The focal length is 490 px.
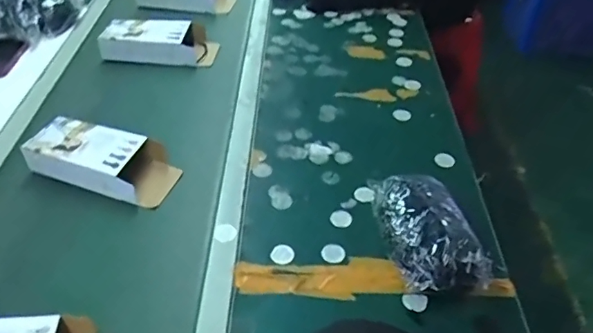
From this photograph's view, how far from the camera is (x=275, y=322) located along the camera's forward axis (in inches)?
25.71

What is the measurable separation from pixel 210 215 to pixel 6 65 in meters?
0.656

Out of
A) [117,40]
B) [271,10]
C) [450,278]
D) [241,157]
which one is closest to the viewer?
[450,278]

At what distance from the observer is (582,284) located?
61.47 inches

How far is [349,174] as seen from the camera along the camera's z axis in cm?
84.7

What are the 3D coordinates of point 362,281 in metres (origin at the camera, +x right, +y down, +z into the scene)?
(0.094, 0.164, 0.693)

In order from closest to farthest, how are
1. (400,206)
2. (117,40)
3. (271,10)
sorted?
(400,206)
(117,40)
(271,10)

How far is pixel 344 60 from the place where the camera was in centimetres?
111.5

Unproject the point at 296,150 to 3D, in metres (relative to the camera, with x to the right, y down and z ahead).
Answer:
(0.001, -0.030, 0.897)

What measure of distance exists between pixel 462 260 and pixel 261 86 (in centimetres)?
57.3

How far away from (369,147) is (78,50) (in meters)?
0.717

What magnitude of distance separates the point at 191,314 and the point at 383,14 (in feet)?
3.046

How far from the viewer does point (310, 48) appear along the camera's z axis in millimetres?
1109

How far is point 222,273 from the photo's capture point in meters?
0.701

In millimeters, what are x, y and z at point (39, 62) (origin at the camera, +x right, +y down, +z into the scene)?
(-567, -230, 1077)

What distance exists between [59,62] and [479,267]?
0.968 metres

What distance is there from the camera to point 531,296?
152.4 cm

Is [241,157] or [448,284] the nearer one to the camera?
[448,284]

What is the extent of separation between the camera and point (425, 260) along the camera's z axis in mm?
654

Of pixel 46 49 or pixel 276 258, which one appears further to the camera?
pixel 46 49

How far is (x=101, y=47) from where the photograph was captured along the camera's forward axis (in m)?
1.105

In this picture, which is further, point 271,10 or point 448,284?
point 271,10

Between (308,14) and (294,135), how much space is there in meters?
0.450
